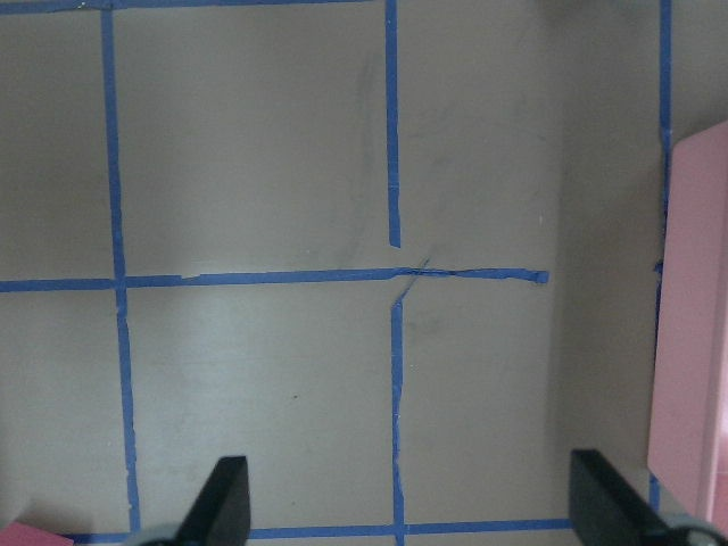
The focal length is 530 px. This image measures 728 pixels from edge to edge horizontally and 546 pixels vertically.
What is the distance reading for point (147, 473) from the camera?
1.567 feet

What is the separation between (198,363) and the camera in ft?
1.544

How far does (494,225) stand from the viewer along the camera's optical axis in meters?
0.463

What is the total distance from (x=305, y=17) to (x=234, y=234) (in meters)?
0.195

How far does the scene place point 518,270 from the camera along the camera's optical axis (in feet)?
1.526

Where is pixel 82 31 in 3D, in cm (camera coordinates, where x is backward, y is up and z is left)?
(-44.9, 20.8, 24.2)

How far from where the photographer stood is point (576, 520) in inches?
5.56

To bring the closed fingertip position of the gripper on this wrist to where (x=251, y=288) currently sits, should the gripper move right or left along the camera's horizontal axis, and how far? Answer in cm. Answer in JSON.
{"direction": "left", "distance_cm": 11.2}

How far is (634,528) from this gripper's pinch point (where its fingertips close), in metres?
0.067

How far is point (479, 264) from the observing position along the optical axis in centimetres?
46.5

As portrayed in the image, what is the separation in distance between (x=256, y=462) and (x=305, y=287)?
0.165m

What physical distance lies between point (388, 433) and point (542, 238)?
22.1cm

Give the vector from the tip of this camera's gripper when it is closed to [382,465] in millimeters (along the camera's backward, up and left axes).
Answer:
(-317, -115, -3)

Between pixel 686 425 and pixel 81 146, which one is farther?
pixel 81 146

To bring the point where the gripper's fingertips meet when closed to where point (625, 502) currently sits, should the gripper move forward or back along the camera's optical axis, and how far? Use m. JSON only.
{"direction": "back", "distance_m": 0.045}

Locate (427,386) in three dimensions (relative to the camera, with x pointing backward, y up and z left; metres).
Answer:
(-0.472, -0.100, -0.055)

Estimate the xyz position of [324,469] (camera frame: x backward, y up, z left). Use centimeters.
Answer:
(-47.7, -17.6, 3.7)

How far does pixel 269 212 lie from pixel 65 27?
233 mm

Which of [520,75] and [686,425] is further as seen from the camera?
[520,75]

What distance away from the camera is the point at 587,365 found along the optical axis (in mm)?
472

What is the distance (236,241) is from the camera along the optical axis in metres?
0.463

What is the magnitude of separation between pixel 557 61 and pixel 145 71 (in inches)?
13.95

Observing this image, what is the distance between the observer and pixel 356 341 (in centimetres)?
47.0

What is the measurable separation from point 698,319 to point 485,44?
11.10 inches
